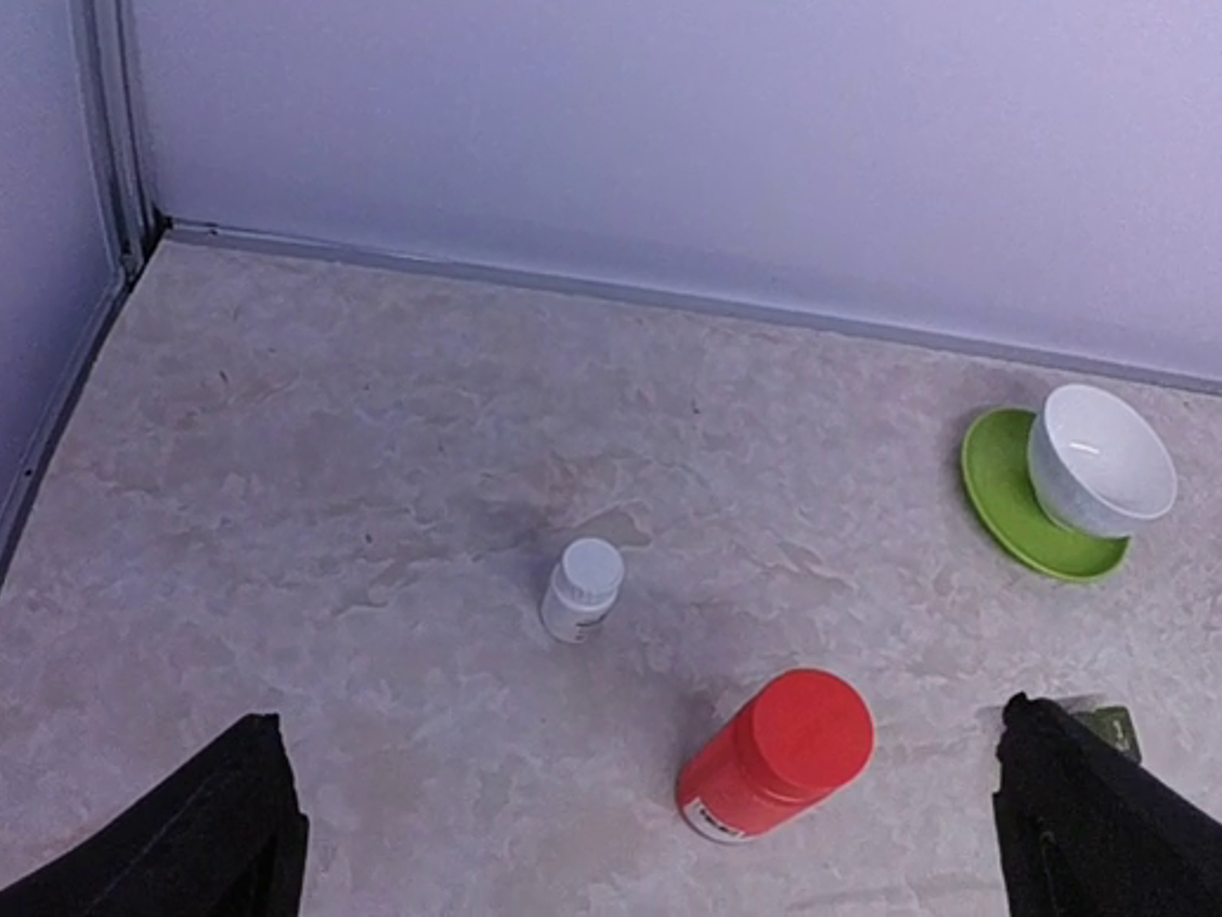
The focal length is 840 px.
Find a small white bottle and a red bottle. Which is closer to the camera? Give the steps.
Small white bottle: pixel (589, 573), depth ≈ 37.7 cm
Red bottle: pixel (800, 740), depth ≈ 29.2 cm
Compare the depths: 29.2 < 37.7
Answer: red bottle
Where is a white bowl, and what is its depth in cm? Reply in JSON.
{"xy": [1109, 445], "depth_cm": 54.8}
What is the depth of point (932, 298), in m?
0.664
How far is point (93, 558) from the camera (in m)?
0.365
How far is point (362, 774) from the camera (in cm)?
33.5
